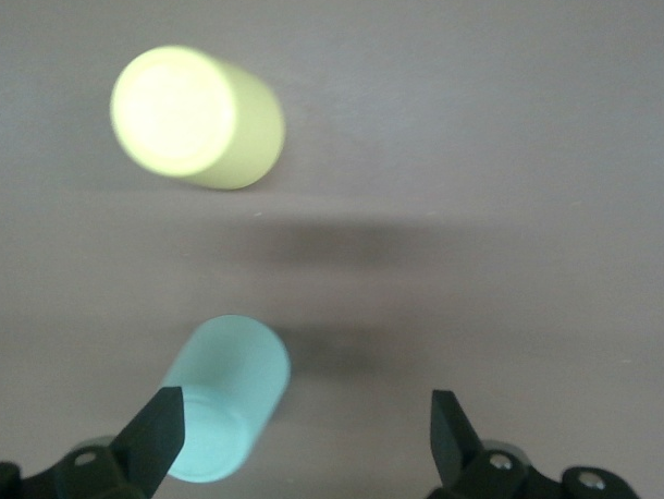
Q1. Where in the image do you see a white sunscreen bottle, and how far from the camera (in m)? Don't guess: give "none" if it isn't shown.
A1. none

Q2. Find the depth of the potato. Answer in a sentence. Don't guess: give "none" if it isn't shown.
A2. none

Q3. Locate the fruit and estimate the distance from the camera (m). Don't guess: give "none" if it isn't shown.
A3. none

Q4. Need depth of point 456,218 from the camera. Answer in a sentence.
A4. The camera depth at point 456,218 is 0.273m.

Q5. which one closer to camera, point 31,81 or the yellow cup? Answer in a sentence. Don't guess: give "none" if it isn't shown.
A5. From the camera's viewpoint, the closer of point 31,81 and the yellow cup is the yellow cup.

Q6. What is the depth value of point 663,131? Answer in a sentence.
A6. The depth of point 663,131 is 0.259m.

